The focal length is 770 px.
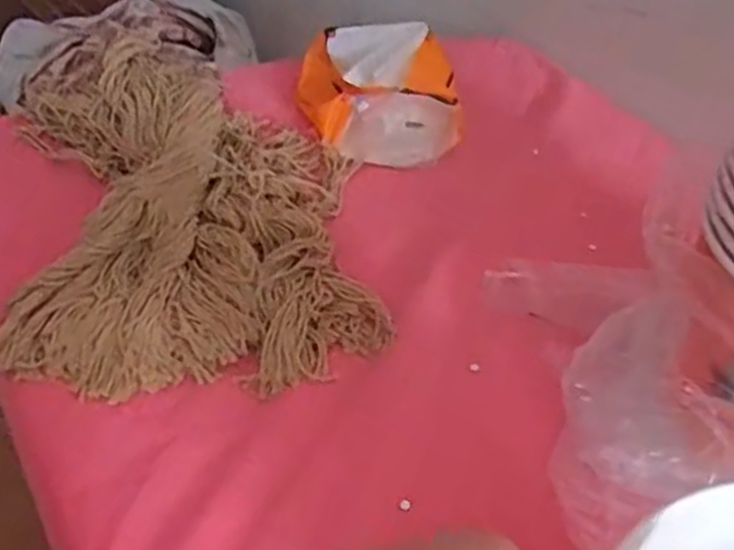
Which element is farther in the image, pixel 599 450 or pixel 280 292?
pixel 280 292

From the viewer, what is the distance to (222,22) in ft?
3.790

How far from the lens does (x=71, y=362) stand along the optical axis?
1.431 feet

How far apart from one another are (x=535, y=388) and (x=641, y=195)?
0.816 feet

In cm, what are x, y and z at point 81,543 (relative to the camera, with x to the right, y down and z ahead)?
(-13.3, 12.5, 36.5)

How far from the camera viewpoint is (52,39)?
1.237 metres

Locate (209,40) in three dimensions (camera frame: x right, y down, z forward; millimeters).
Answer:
(-234, -349, 1158)

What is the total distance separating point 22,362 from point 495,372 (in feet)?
0.883

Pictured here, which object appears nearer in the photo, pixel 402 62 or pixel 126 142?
pixel 126 142

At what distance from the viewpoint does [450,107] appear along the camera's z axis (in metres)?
0.627

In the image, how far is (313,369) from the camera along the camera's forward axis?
1.476 ft

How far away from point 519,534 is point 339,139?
0.357 metres

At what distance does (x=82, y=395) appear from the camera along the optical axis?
425mm

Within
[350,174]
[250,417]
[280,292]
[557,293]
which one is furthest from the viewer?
[350,174]

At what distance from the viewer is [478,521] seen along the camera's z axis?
39.2cm

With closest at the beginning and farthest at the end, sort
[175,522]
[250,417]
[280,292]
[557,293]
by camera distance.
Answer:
[175,522] < [250,417] < [280,292] < [557,293]

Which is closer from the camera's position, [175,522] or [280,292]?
[175,522]

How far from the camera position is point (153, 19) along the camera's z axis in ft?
3.769

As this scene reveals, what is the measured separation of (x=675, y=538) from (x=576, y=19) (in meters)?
0.666

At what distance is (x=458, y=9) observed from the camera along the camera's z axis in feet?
3.458

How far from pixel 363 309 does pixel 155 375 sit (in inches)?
5.09

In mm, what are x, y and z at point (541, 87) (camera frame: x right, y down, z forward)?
(177, -191, 782)

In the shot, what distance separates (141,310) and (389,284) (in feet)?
0.562
